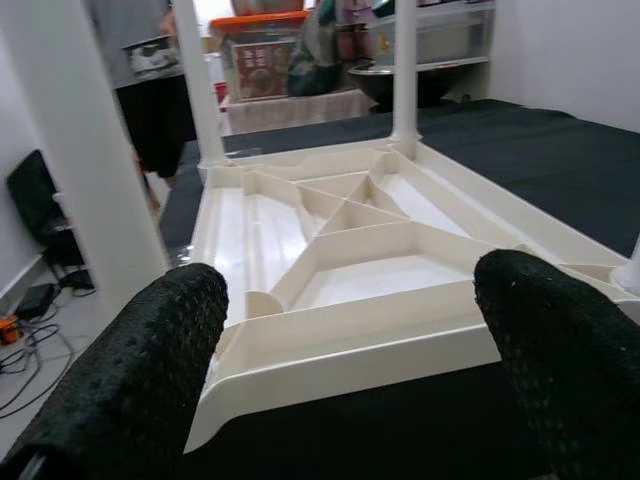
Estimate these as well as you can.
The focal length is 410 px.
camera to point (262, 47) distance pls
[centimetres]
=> about 139.2cm
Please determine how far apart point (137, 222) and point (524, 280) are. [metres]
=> about 0.151m
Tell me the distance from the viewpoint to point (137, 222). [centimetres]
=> about 17.2cm
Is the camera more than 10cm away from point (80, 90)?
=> yes
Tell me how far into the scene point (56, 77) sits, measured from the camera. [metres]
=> about 0.143m
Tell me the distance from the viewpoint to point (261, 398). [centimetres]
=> about 22.4cm
